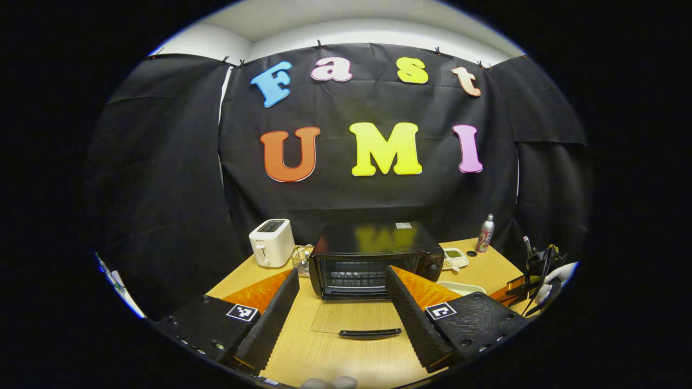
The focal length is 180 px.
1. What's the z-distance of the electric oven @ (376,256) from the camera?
Roughly 34.5 cm
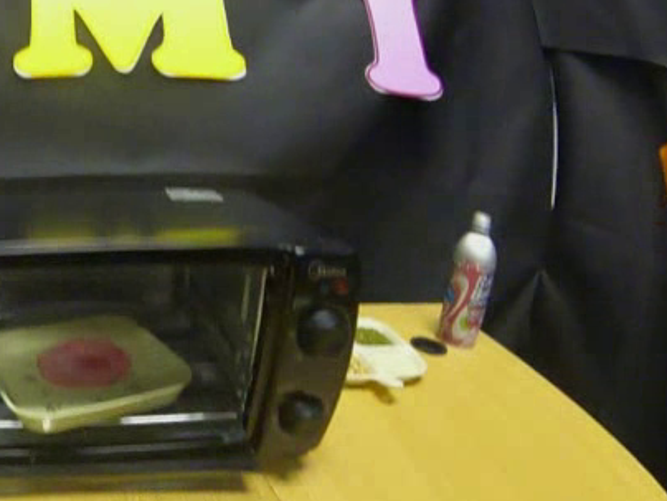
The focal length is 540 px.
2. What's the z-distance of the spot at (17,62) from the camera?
Roughly 55.7 cm
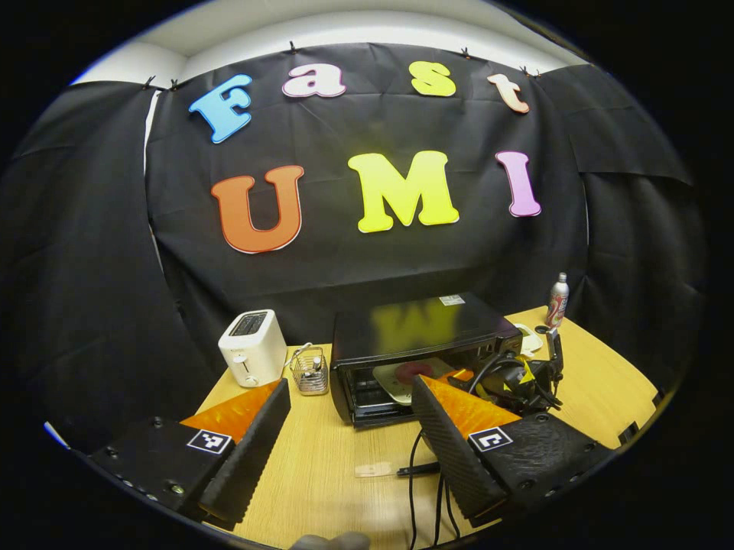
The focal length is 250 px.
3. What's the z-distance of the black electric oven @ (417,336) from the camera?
Roughly 37.3 cm
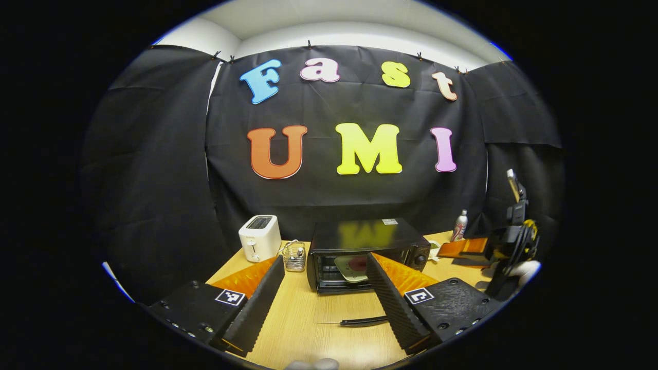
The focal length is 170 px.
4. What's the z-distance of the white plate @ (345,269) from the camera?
Roughly 44.0 cm
